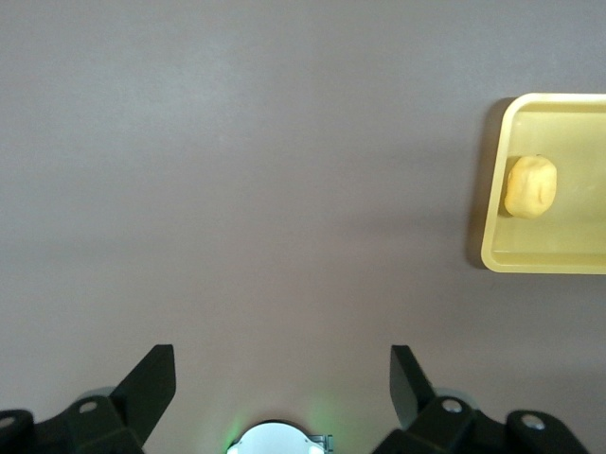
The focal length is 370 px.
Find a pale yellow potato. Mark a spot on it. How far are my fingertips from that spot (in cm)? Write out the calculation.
Where the fingertips would meet: pixel (282, 369), depth ≈ 16.4 cm
Pale yellow potato: pixel (533, 175), depth ≈ 50.3 cm
Forward = object depth − fingertip depth = 50.3 − 16.4 = 33.9 cm
Right of the fingertips ≈ 32.5 cm
Down from the fingertips ≈ -13.9 cm
Distance = √(forward² + right² + down²) = √(33.9² + 32.5² + (-13.9)²) = 49.0 cm
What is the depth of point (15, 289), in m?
0.630
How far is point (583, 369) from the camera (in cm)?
62.5
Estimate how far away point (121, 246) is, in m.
0.598
